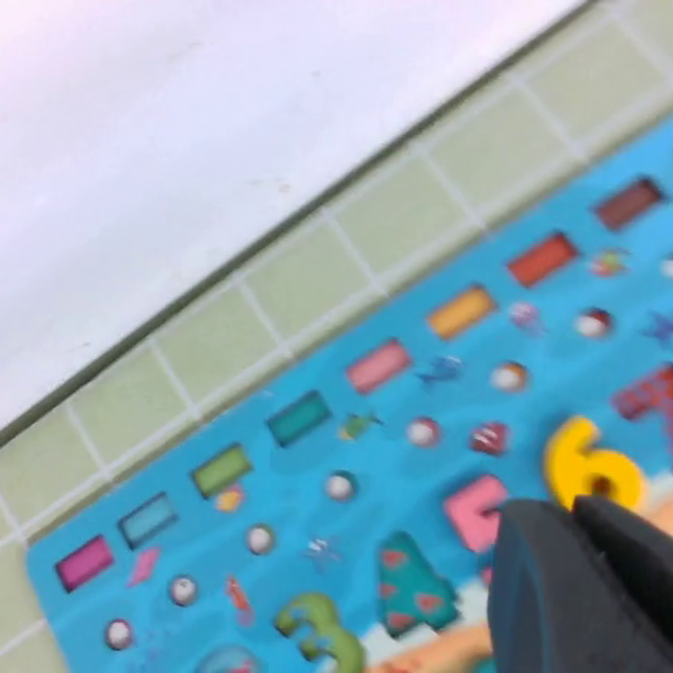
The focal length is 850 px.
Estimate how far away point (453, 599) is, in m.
0.325
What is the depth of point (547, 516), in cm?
10.5
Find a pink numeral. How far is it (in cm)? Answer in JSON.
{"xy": [471, 505], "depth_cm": 32.7}
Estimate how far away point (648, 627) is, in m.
0.081
